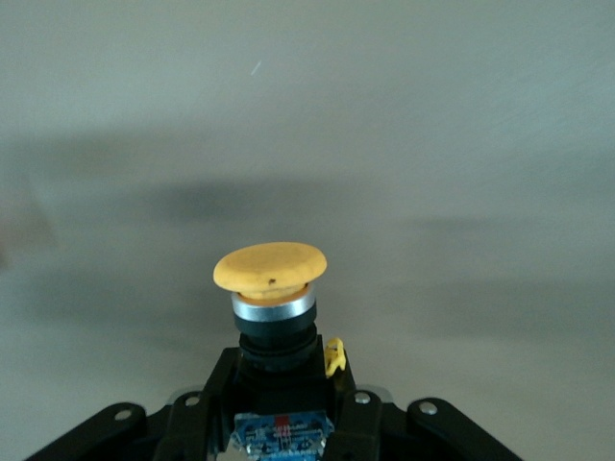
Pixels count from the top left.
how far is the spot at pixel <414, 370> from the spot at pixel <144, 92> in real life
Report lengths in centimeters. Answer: Straight line: 28.7 cm.
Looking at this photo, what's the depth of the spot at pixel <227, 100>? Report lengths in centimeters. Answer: Approximately 26.4 cm.
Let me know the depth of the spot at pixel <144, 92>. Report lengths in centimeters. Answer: Roughly 27.2 cm from the viewpoint.
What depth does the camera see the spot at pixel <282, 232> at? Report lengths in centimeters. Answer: The depth is 27.5 cm.
